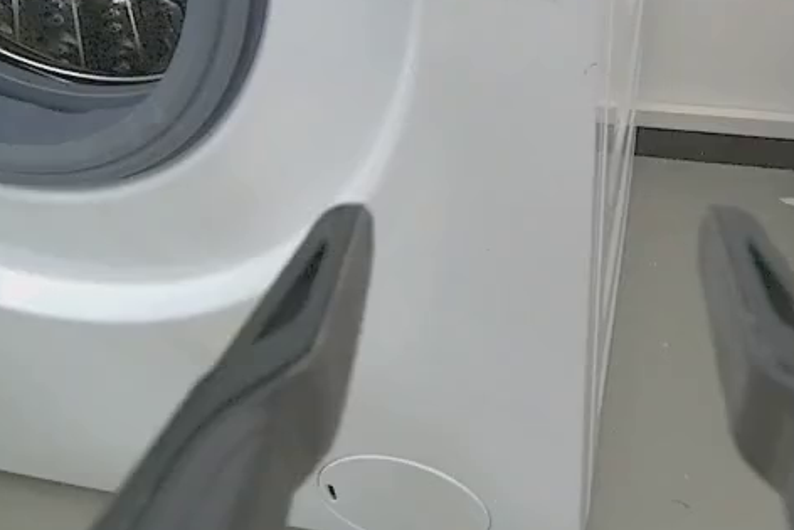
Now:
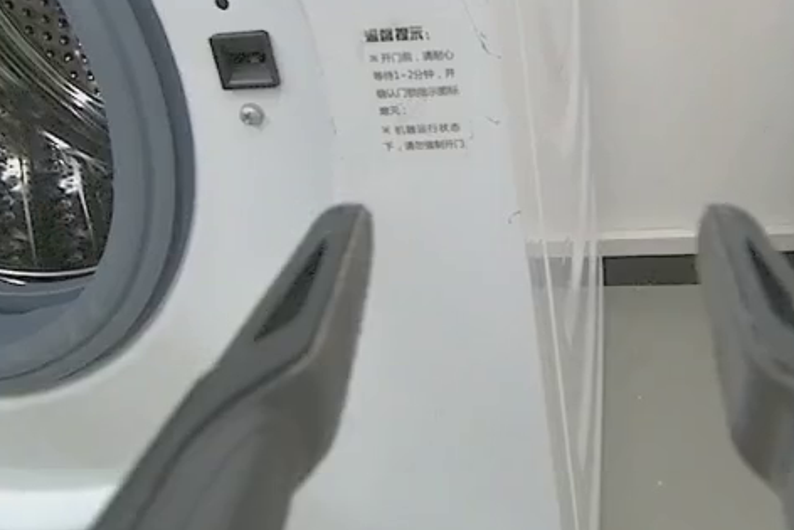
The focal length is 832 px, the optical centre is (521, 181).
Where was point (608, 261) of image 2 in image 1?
[640, 132]
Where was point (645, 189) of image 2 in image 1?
[687, 58]
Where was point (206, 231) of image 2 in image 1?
[273, 49]
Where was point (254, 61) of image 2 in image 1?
out of view
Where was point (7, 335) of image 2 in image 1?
[69, 133]
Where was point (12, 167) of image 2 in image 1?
out of view
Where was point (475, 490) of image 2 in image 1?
[510, 327]
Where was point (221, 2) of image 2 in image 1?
out of view
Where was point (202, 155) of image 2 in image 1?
out of view
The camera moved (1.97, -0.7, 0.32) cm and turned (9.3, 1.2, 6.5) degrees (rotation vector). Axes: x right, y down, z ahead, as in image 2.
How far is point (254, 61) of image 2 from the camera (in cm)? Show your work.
Same point in image 1: out of view, so can't triangulate
Depth ≈ 30.9 cm
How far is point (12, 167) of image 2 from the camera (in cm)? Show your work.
Same point in image 1: out of view, so can't triangulate
Depth ≈ 68.4 cm
